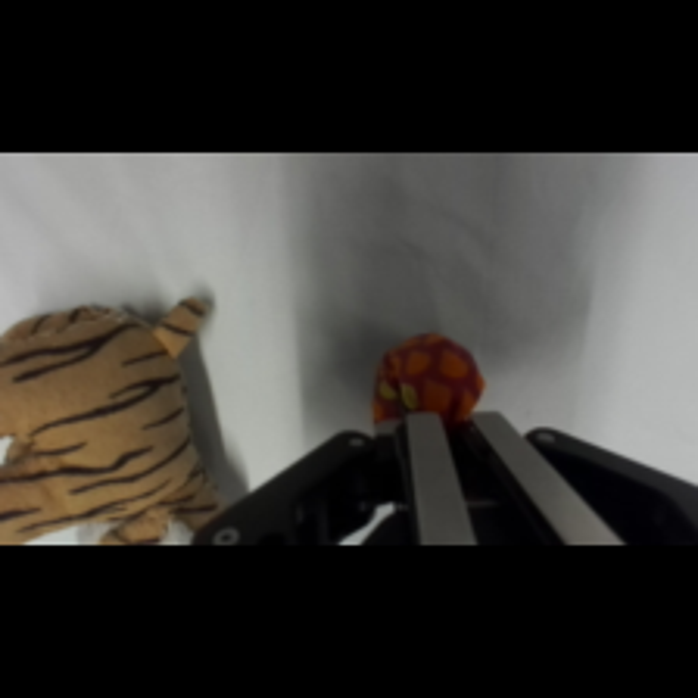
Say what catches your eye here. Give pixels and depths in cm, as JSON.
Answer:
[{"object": "ball", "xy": [428, 378], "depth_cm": 13.1}]

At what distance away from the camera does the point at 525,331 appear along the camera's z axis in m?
0.16

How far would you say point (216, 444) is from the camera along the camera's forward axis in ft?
0.60

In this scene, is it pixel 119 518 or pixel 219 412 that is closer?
pixel 119 518

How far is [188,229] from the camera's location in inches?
6.14

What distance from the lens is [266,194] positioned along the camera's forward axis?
0.15m

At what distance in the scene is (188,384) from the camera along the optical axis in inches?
6.85

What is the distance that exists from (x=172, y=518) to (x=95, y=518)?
25 millimetres

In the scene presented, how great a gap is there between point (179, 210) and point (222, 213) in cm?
1.8

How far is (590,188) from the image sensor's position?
14.9cm

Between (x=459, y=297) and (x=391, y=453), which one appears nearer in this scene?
(x=391, y=453)

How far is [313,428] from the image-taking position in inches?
7.03

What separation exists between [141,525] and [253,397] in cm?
6.5

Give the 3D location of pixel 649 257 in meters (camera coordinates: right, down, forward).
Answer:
(0.123, -0.040, 0.155)

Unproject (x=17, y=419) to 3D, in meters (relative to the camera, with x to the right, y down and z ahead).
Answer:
(-0.101, 0.020, 0.115)

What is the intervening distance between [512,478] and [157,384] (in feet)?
0.40

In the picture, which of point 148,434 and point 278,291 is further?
point 278,291

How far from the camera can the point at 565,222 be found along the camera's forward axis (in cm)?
15.2
